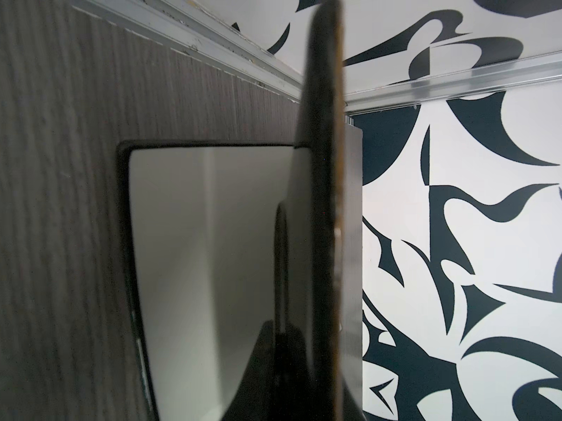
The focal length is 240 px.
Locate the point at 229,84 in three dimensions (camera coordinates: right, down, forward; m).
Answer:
(-0.035, -0.081, 0.159)

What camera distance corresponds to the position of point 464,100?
15.09 inches

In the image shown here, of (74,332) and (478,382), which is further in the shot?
(478,382)

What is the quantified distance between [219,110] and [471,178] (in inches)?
17.60

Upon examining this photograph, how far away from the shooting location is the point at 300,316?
6.3 cm

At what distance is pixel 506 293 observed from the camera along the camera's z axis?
15.71 inches

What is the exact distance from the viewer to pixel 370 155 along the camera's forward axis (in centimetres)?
47.9

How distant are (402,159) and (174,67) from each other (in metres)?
0.438

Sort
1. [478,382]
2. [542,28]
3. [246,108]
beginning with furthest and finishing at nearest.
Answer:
[478,382]
[542,28]
[246,108]

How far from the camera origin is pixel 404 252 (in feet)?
1.561

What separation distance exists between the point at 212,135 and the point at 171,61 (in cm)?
4.1

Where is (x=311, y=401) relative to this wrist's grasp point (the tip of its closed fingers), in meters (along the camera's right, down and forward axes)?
(0.003, -0.008, -0.043)

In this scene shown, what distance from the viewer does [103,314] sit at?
107 millimetres

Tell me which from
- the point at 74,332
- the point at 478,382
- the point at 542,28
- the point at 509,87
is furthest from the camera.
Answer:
the point at 478,382

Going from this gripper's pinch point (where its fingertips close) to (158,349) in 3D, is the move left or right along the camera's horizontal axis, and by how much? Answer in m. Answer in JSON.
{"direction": "left", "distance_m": 0.058}

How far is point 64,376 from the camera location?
0.098 m

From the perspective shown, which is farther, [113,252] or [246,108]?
[246,108]

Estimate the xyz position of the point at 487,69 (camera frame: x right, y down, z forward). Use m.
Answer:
(0.316, -0.202, 0.339)

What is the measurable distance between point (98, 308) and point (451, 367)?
607mm

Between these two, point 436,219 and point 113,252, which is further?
point 436,219

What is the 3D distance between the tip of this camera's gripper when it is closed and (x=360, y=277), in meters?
0.421

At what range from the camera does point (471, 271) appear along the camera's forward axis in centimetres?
42.1

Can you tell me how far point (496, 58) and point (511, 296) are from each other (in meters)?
0.365

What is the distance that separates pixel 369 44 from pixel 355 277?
0.353m

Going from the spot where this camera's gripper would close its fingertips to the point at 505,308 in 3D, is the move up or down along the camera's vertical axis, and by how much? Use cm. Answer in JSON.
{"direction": "down", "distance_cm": 11.5}

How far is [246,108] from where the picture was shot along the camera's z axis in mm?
176

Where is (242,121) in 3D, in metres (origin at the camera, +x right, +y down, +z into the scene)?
(-0.028, -0.061, 0.172)
